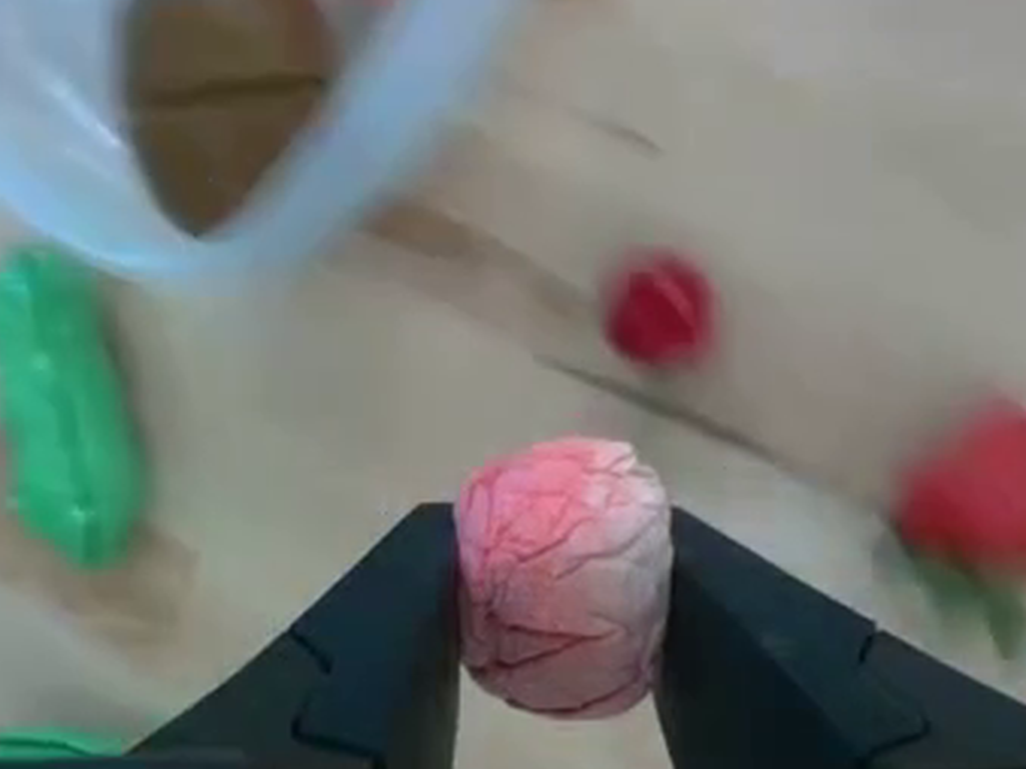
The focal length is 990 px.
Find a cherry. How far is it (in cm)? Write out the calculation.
Location: (658, 310)
Opposite edges: (606, 300), (713, 318)
Size in pixels = sqrt((713 - 606)**2 + (318 - 300)**2) = 109 px
Real size ~ 2.3 cm
Distance from the camera = focal length * real size / size in pixels = 990 * 2.3 / 109 = 20.9 cm
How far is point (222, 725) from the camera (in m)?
0.061
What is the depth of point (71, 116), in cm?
26.4
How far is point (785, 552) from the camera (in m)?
0.216
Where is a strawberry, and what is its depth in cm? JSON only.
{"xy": [982, 491], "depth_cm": 18.1}
